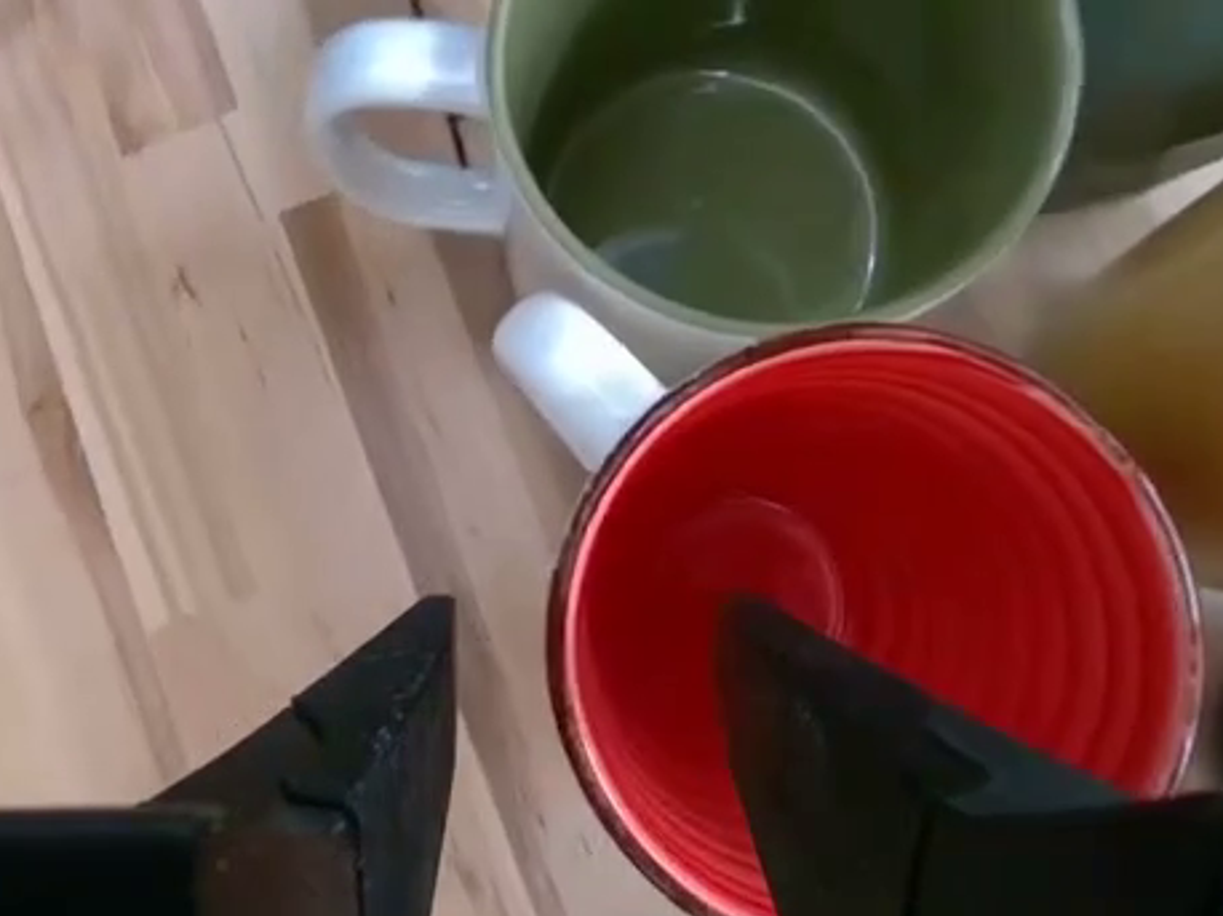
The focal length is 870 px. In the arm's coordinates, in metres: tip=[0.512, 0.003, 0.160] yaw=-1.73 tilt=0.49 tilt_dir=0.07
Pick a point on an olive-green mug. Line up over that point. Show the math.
Olive-green mug: pixel (789, 161)
Spot straight below the gripper: (595, 629)
Gap right in the picture ≈ 0.047 m
Gap up in the picture ≈ 0.112 m
Picture right, in the arm's axes = (cos(yaw), sin(yaw)) = (cos(-1.73), sin(-1.73)) = (-0.159, -0.987)
Picture up, in the arm's axes = (-sin(yaw), cos(yaw)) = (0.987, -0.159)
Move = gap right × picture right + gap up × picture up = 0.047 × (-0.159, -0.987) + 0.112 × (0.987, -0.159) = (0.103, -0.064) m
Goal = tip + move = (0.512, 0.003) + (0.103, -0.064) = (0.615, -0.061) m
Distance to move = √(0.103² + (-0.064)²) = 0.121 m
Lined up already (within 0.02 m)? 0.121 ≥ 0.02, so no
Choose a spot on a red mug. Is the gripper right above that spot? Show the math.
Red mug: pixel (895, 642)
Spot straight below the gripper: (595, 629)
Gap right in the picture ≈ 0.056 m
Gap up in the picture ≈ -0.005 m
Picture right, in the arm's axes = (cos(yaw), sin(yaw)) = (cos(-1.73), sin(-1.73)) = (-0.159, -0.987)
Picture up, in the arm's axes = (-sin(yaw), cos(yaw)) = (0.987, -0.159)
Move = gap right × picture right + gap up × picture up = 0.056 × (-0.159, -0.987) + (-0.005) × (0.987, -0.159) = (-0.014, -0.054) m
Goal = tip + move = (0.512, 0.003) + (-0.014, -0.054) = (0.498, -0.051) m
Distance to move = √((-0.014)² + (-0.054)²) = 0.056 m
Lined up (within 0.02 m)? 0.056 ≥ 0.02, so no
